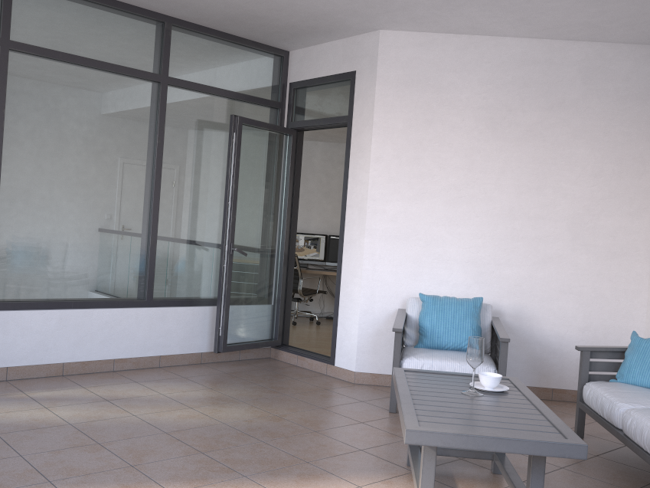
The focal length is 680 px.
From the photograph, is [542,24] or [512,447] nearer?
[512,447]

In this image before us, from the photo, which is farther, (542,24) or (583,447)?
(542,24)

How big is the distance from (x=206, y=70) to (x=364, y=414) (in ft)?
10.5

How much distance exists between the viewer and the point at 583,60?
5.42 meters

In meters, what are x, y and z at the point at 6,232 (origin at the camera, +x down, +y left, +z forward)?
(-0.08, 2.28, 4.88)

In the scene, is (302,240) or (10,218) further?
(302,240)

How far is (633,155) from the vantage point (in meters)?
5.40

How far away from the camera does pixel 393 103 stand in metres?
5.52

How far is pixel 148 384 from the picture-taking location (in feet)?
16.6

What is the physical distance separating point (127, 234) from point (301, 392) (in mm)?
1880

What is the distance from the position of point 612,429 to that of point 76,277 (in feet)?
12.7

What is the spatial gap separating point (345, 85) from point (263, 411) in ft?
9.40

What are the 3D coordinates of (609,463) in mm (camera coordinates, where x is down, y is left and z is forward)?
(1278, -1652, 3937)

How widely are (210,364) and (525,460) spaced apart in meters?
2.98

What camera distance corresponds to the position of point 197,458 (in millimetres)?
3552

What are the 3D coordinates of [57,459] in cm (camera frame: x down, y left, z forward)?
(107, 133, 340)

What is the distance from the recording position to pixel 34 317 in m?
4.98

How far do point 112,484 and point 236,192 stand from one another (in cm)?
304

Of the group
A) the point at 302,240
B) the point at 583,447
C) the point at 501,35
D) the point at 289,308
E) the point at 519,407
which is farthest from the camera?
the point at 302,240

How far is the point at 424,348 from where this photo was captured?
505 centimetres

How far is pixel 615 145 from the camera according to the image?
5412 mm

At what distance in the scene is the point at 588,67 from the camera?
542 cm

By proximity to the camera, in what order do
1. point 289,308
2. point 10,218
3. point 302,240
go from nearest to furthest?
point 10,218 → point 289,308 → point 302,240
